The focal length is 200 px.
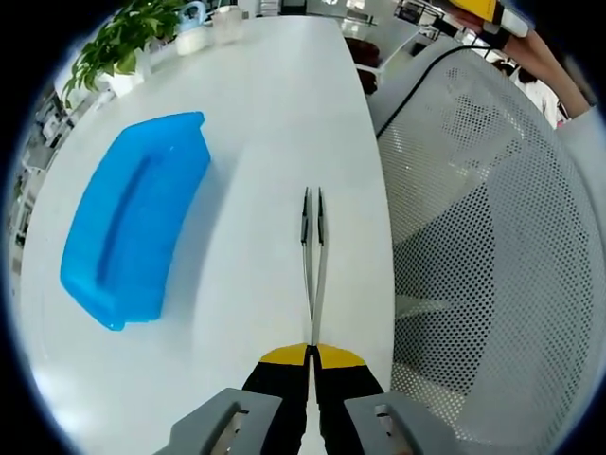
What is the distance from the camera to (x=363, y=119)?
7.93 inches

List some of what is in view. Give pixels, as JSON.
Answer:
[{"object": "container", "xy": [133, 219]}]

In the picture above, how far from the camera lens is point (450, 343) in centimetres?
11.9

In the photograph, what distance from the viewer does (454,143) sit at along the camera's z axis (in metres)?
0.139

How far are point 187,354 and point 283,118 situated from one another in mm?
244

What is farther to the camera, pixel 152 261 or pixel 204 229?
pixel 204 229

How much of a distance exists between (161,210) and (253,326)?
10.4 cm

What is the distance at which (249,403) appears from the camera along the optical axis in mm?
50

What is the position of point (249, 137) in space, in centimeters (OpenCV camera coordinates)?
(-6.6, -11.2, 17.5)

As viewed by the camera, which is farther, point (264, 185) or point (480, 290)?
point (264, 185)

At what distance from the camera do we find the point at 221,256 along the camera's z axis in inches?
5.43

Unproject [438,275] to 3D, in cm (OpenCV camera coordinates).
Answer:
(10.5, 2.4, 14.4)

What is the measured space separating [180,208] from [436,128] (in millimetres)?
256

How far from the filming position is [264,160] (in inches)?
6.59

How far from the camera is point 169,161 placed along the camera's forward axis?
0.102 m

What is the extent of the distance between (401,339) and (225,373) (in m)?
0.147

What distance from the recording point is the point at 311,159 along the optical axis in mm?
172
